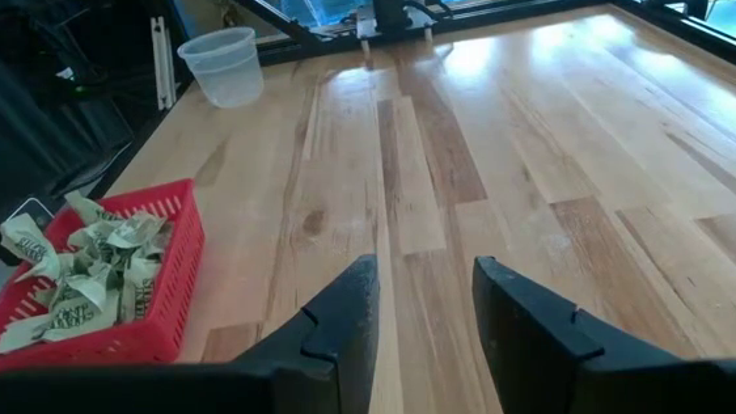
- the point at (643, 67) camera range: 48.8 centimetres
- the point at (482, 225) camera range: 33.3 centimetres
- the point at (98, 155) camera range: 247.0 centimetres
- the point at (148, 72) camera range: 77.7 centimetres
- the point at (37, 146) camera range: 217.4 centimetres
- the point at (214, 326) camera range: 30.7 centimetres
